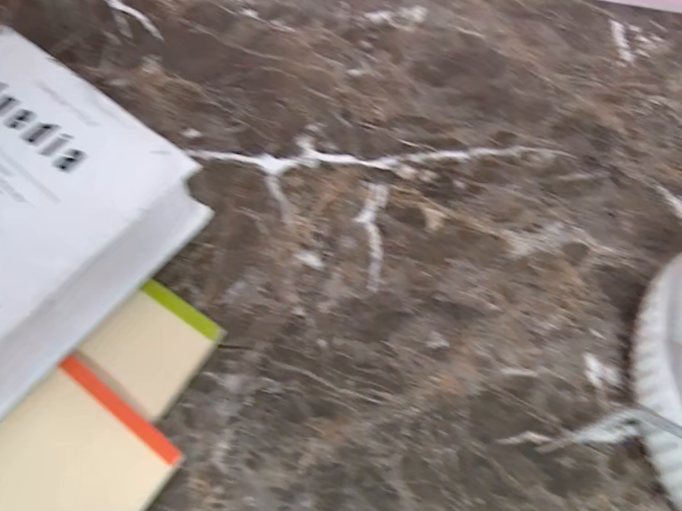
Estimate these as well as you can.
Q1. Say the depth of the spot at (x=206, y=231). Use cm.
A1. Roughly 33.0 centimeters from the viewpoint.

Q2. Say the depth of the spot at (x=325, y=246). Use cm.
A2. Roughly 33.2 centimeters from the viewpoint.

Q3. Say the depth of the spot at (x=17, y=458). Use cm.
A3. Roughly 25.1 centimeters from the viewpoint.

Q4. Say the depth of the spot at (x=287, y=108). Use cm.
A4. Roughly 38.0 centimeters from the viewpoint.

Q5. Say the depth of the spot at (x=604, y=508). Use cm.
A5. Roughly 27.6 centimeters from the viewpoint.

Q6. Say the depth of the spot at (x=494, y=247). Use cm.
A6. Roughly 34.0 centimeters from the viewpoint.

